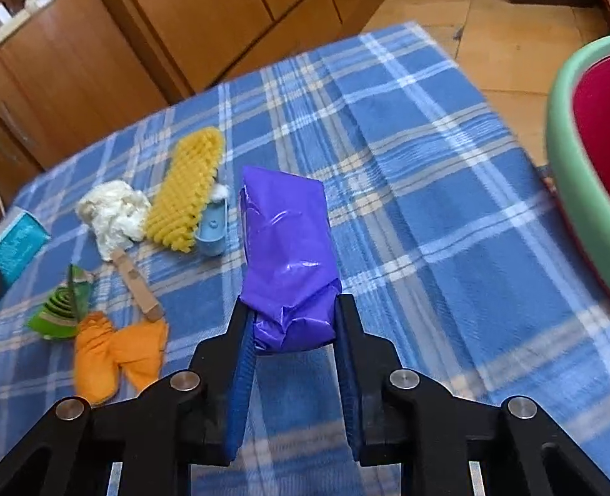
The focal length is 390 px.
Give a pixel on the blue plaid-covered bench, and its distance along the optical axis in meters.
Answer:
[432,167], 0.206 meters

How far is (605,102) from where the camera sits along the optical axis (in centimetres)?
19.3

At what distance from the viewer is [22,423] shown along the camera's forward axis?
200 millimetres

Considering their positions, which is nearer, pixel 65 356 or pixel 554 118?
pixel 554 118

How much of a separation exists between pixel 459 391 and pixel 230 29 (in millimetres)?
1020

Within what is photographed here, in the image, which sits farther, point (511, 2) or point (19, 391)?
point (511, 2)

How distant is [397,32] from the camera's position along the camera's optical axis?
0.322 meters

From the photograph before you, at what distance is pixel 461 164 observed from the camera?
0.200 meters

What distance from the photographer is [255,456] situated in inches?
5.87

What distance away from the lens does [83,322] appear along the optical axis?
0.202 meters

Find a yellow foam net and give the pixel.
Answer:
[185, 189]

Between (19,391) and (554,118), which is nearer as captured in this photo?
(554,118)

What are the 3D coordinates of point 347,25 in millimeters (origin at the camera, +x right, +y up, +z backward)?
(178, 904, -1393)

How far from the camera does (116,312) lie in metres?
0.230

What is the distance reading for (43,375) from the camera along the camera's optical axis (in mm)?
220

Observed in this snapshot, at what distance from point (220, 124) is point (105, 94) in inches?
23.48

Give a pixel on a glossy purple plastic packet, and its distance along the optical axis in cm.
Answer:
(287, 255), 12.6 cm

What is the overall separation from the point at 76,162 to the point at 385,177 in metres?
0.385

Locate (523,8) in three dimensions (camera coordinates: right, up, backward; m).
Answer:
(0.961, 1.002, -1.234)

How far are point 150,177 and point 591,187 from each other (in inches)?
12.55
